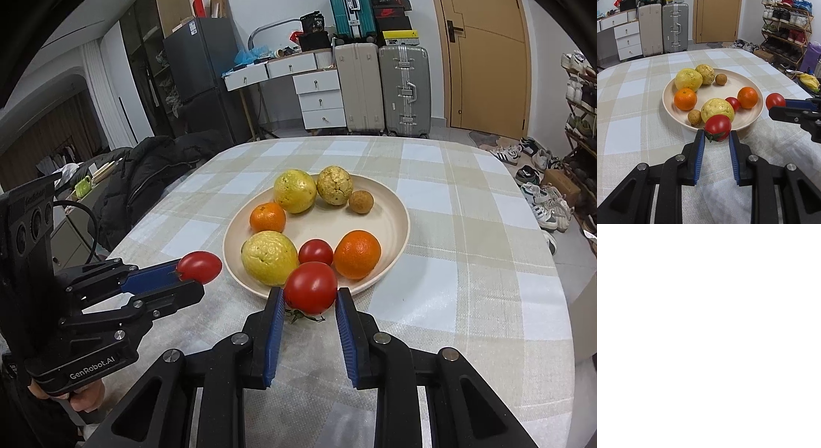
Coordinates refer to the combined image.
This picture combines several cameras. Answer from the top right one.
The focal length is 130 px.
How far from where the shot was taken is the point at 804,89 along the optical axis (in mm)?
734

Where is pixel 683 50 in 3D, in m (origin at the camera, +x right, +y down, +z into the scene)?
(-0.397, -0.928, 1.766)

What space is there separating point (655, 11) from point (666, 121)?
1739 millimetres

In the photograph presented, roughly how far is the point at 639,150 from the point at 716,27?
102.40 inches

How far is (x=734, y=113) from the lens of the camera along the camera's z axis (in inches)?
8.28

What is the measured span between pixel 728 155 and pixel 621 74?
45.3cm

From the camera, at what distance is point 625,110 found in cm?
25.5

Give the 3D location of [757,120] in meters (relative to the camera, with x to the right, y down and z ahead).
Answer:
(0.102, 0.019, 0.252)

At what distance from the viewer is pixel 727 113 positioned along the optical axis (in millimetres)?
198

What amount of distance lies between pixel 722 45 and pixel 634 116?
2.450m

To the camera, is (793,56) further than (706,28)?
No

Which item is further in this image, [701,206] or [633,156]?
[633,156]

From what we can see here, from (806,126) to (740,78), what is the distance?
250mm

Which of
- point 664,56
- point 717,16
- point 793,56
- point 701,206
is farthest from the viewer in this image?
point 717,16

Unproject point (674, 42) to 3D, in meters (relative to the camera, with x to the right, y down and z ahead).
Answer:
(-0.523, -0.995, 1.605)

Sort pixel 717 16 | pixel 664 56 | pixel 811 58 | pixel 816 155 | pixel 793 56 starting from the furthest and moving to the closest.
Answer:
pixel 717 16
pixel 793 56
pixel 811 58
pixel 664 56
pixel 816 155

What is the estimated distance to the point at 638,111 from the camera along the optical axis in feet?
0.843

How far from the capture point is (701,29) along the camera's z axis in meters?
2.068

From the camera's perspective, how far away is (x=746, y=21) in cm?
204.2

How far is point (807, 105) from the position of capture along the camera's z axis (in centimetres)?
12.6

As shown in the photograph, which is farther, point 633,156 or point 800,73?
point 800,73

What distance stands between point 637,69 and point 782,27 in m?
1.854

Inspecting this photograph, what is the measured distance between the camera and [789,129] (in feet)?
0.759
